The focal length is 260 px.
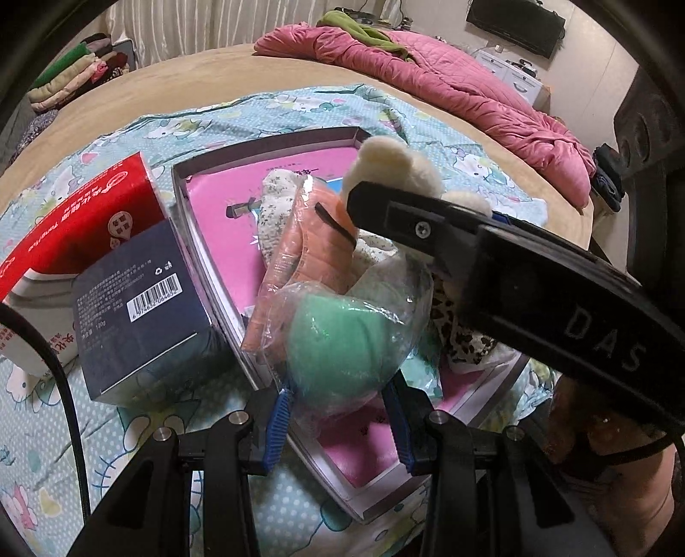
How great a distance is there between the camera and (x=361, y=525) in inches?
4.24

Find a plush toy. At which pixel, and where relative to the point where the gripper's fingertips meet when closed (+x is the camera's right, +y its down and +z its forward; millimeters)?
[394,167], offset (20, -82, -46)

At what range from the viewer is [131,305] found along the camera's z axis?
91 mm

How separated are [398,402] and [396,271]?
0.159 ft

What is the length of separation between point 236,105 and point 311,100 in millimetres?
139

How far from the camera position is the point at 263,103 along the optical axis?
0.353 meters

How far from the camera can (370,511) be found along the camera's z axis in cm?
9.6

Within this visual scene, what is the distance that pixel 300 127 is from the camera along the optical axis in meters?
0.315

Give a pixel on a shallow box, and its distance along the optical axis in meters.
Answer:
(265, 143), 0.233 meters

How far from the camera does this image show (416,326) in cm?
9.5

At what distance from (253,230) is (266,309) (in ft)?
0.375

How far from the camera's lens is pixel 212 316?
10.2cm

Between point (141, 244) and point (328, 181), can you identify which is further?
point (328, 181)

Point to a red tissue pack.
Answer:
(81, 223)

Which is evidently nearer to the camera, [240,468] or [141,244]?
[240,468]

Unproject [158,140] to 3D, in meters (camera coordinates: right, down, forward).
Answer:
(-0.270, -0.237, 0.266)

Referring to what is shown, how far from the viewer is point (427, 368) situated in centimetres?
13.0

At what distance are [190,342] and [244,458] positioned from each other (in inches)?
2.19

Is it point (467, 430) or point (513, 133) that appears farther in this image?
point (513, 133)

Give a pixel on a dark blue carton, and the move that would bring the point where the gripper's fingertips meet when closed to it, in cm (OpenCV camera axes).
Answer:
(141, 300), offset (-8.9, -3.4, -3.7)

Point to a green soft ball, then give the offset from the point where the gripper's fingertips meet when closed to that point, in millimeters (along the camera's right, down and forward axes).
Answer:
(338,337), offset (0, -22, -43)

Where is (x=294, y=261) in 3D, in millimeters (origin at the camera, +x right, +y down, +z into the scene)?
(-20, -17, 115)
